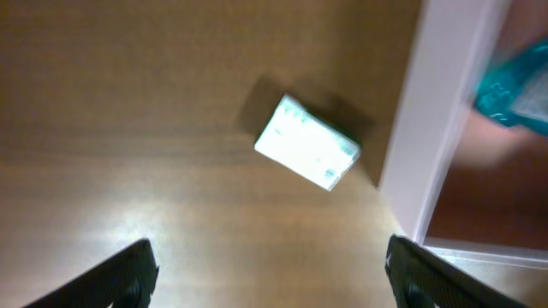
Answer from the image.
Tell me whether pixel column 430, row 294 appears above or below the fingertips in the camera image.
below
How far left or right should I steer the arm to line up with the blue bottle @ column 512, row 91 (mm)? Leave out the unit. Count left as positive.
-198
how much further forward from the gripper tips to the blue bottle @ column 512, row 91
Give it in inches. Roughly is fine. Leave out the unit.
6
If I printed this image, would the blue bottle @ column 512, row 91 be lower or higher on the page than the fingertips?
higher
